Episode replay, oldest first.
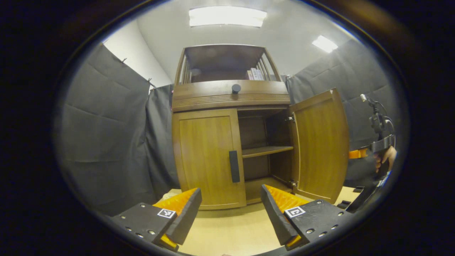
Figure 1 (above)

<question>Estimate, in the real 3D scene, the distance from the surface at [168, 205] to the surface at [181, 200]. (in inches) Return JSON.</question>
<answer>{"value_in": 0.7}</answer>
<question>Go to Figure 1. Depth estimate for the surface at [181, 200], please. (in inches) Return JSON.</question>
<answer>{"value_in": 3.9}</answer>
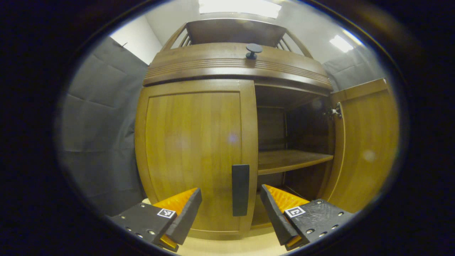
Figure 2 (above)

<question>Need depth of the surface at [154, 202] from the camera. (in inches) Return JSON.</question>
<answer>{"value_in": 5.4}</answer>
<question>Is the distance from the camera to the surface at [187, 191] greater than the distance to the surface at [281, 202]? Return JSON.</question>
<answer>{"value": true}</answer>
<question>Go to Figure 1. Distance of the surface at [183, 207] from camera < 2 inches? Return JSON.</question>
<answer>{"value": false}</answer>
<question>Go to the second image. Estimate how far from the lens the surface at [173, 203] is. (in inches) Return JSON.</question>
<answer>{"value_in": 3.4}</answer>
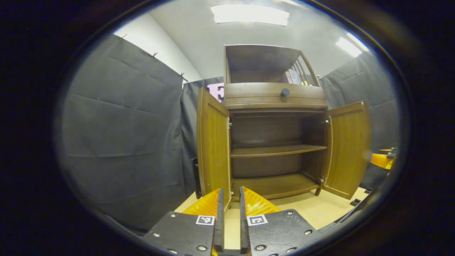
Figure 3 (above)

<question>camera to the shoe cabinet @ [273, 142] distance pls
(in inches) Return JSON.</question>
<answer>{"value_in": 27.0}</answer>
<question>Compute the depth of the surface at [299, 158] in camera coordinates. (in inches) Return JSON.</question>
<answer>{"value_in": 26.8}</answer>
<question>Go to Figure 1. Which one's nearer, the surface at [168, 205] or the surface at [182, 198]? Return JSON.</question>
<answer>{"value": "surface at [168, 205]"}</answer>
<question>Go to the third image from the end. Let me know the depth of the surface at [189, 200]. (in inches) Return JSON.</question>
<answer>{"value_in": 4.0}</answer>
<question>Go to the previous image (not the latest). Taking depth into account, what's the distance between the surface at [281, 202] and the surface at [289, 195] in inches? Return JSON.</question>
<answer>{"value_in": 0.7}</answer>
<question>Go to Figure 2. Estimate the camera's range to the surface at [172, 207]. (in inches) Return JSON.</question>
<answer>{"value_in": 3.1}</answer>
